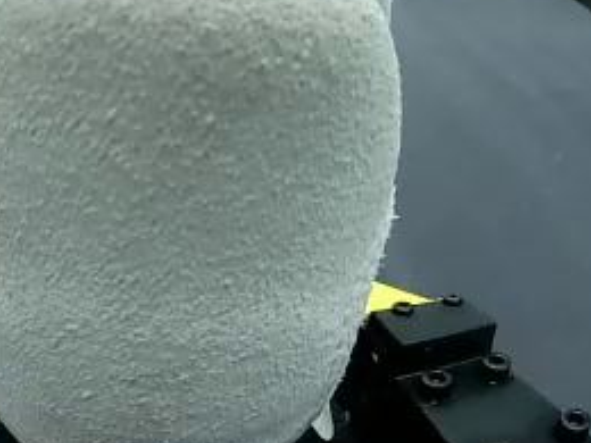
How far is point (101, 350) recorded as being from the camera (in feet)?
0.20

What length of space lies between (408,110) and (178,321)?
198mm

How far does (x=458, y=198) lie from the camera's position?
0.20 m

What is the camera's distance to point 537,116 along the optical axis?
0.26 m

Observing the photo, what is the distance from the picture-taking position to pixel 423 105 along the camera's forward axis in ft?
0.78

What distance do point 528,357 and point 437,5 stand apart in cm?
28.6

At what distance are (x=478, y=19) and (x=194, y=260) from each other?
364 millimetres

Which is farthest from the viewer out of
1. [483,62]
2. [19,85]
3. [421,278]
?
[483,62]

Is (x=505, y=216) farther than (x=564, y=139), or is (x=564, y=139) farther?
(x=564, y=139)

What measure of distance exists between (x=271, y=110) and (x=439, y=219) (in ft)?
0.48

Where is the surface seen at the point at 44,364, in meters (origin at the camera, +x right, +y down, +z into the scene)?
(-0.033, 0.022, 0.060)

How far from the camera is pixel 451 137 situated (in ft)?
0.74

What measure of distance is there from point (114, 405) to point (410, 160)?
170mm

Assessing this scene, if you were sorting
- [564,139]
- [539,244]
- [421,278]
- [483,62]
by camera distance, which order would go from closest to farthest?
[421,278], [539,244], [564,139], [483,62]

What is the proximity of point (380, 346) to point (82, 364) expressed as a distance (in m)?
0.05

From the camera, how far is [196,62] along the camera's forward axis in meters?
0.05

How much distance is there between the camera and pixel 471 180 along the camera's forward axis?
0.21 metres

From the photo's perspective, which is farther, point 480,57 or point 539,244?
point 480,57

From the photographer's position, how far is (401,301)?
0.329 feet

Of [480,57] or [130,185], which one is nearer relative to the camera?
[130,185]

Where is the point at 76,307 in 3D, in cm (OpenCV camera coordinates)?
(-2.7, 1.2, 5.6)

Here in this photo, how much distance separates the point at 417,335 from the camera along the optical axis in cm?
8.6

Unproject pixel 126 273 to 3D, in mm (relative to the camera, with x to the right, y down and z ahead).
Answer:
(-20, 7, 56)
